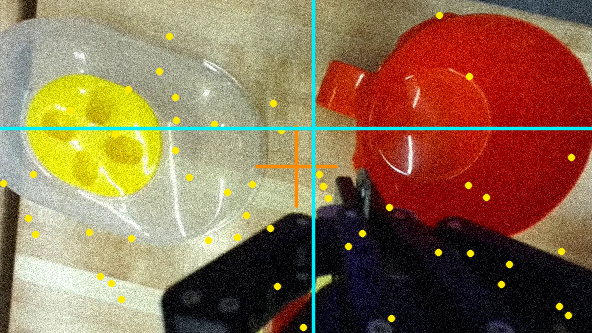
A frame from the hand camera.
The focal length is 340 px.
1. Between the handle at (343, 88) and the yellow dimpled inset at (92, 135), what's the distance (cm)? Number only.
18.5
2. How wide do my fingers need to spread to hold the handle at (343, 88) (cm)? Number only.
2.8
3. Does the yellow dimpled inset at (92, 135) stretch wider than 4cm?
Yes
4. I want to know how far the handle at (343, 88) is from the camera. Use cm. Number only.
20.9
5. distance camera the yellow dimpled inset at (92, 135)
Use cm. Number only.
24.9
